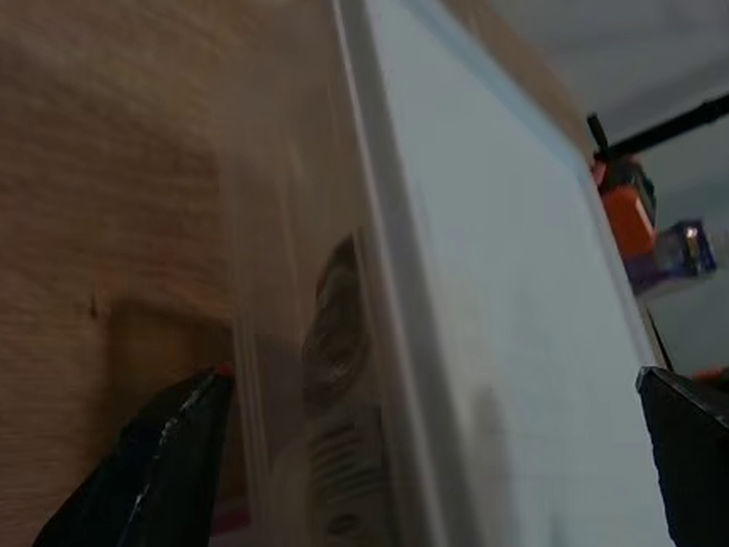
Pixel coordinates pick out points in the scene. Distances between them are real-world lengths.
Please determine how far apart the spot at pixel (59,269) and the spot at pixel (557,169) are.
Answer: Approximately 16.6 centimetres
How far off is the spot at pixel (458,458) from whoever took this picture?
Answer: Approximately 10.3 centimetres
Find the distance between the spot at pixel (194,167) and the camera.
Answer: Approximately 24.0 centimetres
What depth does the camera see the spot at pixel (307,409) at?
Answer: Approximately 12.2 centimetres
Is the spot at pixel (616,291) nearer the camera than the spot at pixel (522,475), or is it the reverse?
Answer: The spot at pixel (522,475)
